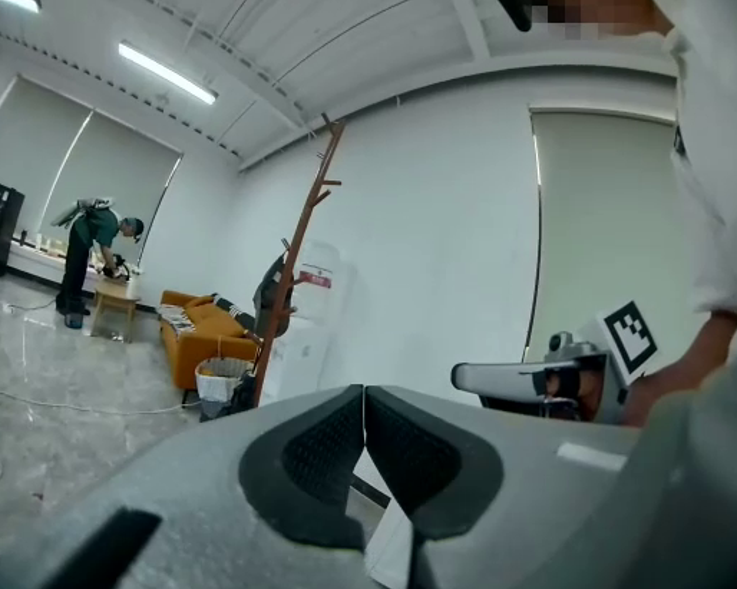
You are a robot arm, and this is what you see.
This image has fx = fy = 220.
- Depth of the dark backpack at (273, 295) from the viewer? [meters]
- 0.681 m.
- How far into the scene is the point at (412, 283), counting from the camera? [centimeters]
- 113.7 cm.
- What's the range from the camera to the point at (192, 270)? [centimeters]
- 291.1 cm.
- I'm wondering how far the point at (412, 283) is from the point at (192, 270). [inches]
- 140.3 in.
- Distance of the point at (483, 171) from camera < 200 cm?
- Yes.
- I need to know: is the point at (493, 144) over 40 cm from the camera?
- Yes.
